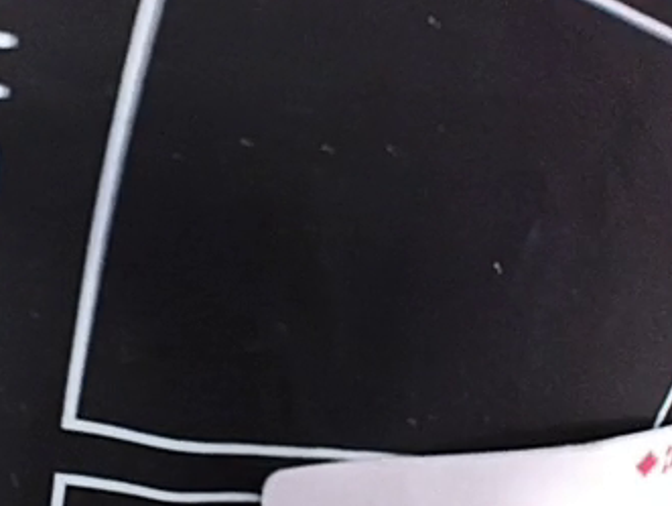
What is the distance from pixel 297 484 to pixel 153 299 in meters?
0.03

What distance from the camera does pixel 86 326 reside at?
76 millimetres

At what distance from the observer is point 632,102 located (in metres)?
0.09

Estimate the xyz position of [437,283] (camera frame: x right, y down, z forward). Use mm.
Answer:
(13, 4, 88)

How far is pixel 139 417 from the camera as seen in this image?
0.264ft

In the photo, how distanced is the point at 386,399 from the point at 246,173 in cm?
3.5

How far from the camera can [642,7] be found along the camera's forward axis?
0.09m

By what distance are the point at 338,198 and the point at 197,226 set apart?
0.055ft

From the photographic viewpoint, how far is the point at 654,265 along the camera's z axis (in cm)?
9.9

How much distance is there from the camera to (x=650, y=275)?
0.326ft

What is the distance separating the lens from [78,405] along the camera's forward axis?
0.08 m

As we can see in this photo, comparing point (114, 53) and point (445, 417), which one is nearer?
point (114, 53)

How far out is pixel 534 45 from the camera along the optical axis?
0.09 metres

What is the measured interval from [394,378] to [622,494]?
0.05 meters

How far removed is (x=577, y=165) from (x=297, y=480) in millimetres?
57

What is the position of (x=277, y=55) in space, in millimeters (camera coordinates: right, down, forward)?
(-6, -22, 76)

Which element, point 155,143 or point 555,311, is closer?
point 155,143

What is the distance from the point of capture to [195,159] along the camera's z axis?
0.08 m

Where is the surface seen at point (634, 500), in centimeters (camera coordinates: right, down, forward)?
(5.4, 4.3, 11.0)

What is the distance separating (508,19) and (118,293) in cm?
5.9

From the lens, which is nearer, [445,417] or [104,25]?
[104,25]
